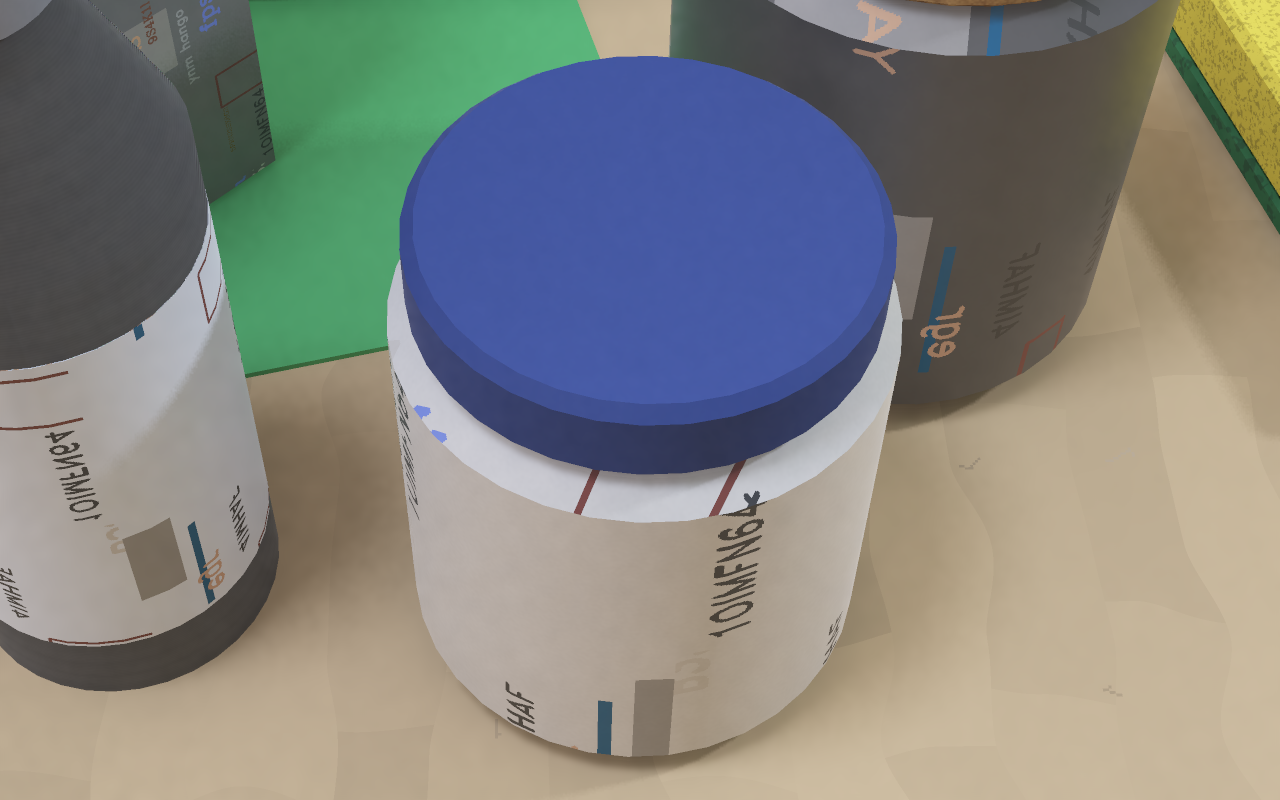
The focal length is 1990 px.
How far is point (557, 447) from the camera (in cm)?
26.8
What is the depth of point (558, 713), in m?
0.319
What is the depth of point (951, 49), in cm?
30.2
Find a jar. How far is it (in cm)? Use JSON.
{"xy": [641, 397], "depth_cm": 26.1}
